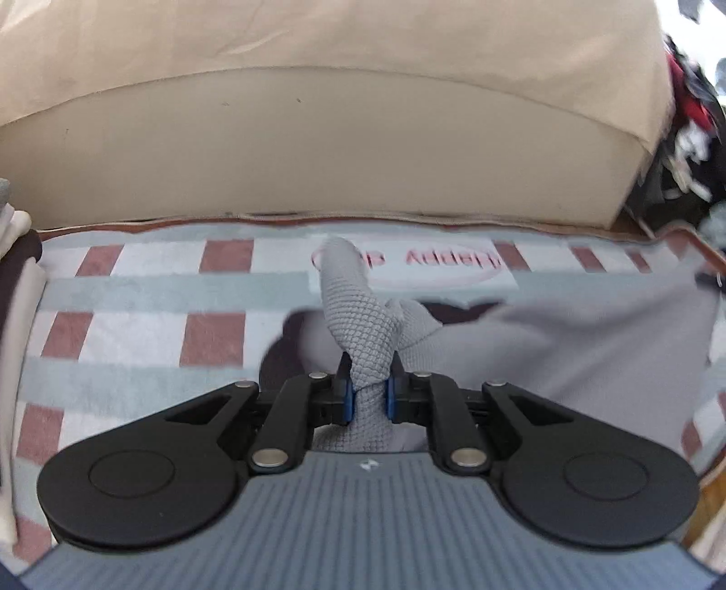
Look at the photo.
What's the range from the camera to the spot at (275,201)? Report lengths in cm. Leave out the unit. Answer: 43.8
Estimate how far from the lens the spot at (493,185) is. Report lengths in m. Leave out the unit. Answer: 0.490
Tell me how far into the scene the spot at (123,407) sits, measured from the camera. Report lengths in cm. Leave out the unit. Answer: 23.0
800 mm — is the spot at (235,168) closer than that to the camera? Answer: Yes.
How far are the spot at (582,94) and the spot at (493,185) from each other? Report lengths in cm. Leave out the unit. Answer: 22.9
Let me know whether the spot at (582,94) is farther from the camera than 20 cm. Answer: Yes.
